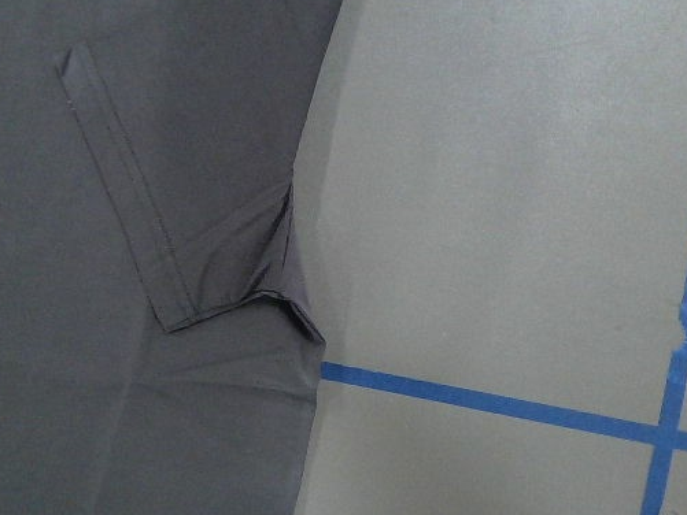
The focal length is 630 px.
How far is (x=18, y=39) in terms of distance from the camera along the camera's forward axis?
37.6 cm

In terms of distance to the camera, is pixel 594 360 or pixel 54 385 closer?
pixel 594 360

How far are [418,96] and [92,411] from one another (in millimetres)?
257

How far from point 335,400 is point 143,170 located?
0.171 m

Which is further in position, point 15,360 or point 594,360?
point 15,360

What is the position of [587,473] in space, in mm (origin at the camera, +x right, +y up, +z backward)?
(129, -115, -335)

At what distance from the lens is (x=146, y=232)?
362mm

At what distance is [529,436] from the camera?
338 mm

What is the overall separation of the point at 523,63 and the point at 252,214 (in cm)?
16.8

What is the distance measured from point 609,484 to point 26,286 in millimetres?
344

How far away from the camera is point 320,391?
350mm

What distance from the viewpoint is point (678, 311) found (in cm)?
33.4

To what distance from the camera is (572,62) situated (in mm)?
346

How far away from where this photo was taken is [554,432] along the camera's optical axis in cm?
33.7

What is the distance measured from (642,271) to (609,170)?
0.056m

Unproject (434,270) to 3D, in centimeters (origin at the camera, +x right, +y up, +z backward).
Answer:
(4.9, -0.7, -34.7)

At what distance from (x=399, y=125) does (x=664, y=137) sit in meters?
0.139

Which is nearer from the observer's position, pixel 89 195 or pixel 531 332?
pixel 531 332

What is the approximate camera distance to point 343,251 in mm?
353

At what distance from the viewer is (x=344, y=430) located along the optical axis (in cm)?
34.8

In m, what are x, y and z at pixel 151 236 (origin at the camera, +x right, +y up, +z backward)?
(-0.110, 0.012, -0.361)
